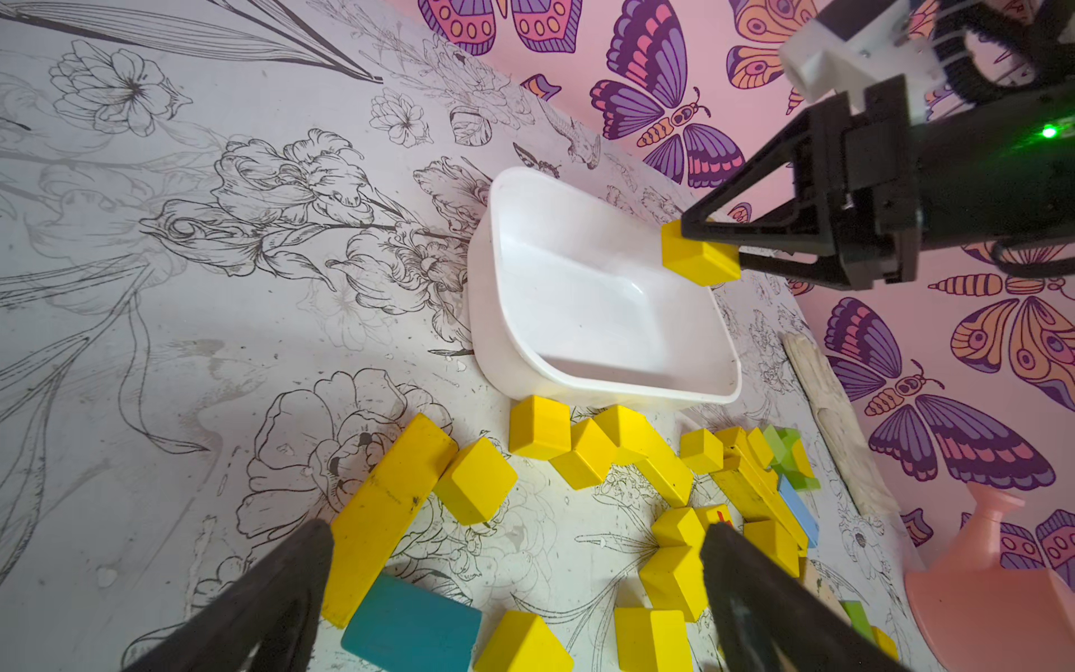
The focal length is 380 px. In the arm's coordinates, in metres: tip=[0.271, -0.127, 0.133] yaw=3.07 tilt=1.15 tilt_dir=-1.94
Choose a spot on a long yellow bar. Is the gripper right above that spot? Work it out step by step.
Long yellow bar: at (384, 512)
Spot straight below the gripper: (386, 570)
Offset right in the picture ~ -0.007 m
Offset up in the picture ~ 0.022 m
Picture right, in the arm's axes = (cos(yaw), sin(yaw)) = (cos(3.07), sin(3.07)) = (-0.997, 0.072)
Picture up, in the arm's axes = (-sin(yaw), cos(yaw)) = (-0.072, -0.997)
Move = offset right * picture right + offset up * picture up = -0.007 * (-0.997, 0.072) + 0.022 * (-0.072, -0.997) = (0.005, -0.022) m
New position = tip + move = (0.271, -0.127) + (0.005, -0.022) = (0.276, -0.149) m
Distance to move = sqrt(0.005**2 + (-0.022)**2) = 0.023 m
Lined up (within 0.02 m)? 0.023 >= 0.02, so no
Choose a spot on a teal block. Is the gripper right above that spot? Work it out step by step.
Teal block: at (412, 629)
Spot straight below the gripper: (386, 570)
Offset right in the picture ~ 0.012 m
Offset up in the picture ~ -0.021 m
Picture right, in the arm's axes = (cos(yaw), sin(yaw)) = (cos(3.07), sin(3.07)) = (-0.997, 0.072)
Picture up, in the arm's axes = (-sin(yaw), cos(yaw)) = (-0.072, -0.997)
Move = offset right * picture right + offset up * picture up = 0.012 * (-0.997, 0.072) + (-0.021) * (-0.072, -0.997) = (-0.010, 0.022) m
New position = tip + move = (0.271, -0.127) + (-0.010, 0.022) = (0.261, -0.105) m
Distance to move = sqrt((-0.010)**2 + 0.022**2) = 0.024 m
Lined up (within 0.02 m)? 0.024 >= 0.02, so no
